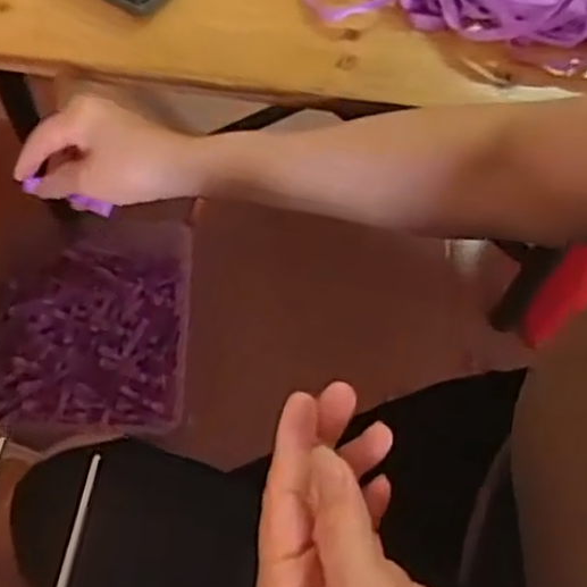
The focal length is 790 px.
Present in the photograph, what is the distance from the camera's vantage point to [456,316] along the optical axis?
4.292ft

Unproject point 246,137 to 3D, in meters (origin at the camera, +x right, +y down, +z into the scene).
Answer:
(-0.030, -0.101, 0.499)

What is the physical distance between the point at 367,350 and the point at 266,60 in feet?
2.717

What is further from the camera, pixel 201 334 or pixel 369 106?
pixel 201 334

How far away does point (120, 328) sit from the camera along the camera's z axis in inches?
43.75

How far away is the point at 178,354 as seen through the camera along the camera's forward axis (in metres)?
1.134

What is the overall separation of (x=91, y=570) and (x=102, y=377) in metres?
0.571

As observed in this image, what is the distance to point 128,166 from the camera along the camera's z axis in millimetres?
494

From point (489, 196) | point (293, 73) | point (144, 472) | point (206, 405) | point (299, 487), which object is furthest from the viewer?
point (206, 405)

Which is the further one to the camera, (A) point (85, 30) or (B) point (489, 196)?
(A) point (85, 30)

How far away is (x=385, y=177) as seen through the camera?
49.0cm

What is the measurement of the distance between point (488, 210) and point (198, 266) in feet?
2.604

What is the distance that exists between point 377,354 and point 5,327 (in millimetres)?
577

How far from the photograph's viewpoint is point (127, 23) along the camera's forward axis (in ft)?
1.741

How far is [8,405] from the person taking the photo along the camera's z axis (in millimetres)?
1076

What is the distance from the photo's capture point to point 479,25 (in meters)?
0.533

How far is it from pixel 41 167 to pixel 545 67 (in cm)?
35.8

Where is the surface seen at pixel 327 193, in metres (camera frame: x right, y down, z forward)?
(0.022, -0.065, 0.503)

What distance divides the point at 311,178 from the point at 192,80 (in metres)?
0.109

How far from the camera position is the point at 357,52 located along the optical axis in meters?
0.533

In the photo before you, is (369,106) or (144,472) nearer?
(369,106)

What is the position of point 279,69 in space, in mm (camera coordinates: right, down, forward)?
(-9, -153, 522)

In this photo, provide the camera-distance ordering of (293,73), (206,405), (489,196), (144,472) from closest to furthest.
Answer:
(489,196) < (293,73) < (144,472) < (206,405)
